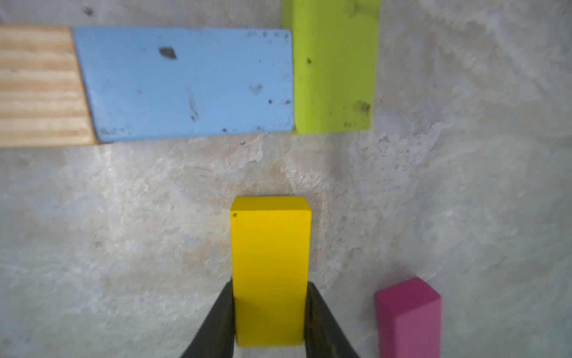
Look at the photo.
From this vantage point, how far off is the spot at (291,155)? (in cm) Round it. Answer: 9 cm
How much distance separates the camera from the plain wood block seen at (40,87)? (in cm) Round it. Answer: 6 cm
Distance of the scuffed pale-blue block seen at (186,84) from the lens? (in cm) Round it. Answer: 6 cm
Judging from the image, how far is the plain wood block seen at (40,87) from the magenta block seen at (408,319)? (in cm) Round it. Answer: 17 cm
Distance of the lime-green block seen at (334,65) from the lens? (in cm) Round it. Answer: 7 cm
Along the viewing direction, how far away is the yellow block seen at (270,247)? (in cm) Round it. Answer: 8 cm
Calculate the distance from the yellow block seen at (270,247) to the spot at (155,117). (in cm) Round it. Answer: 6 cm
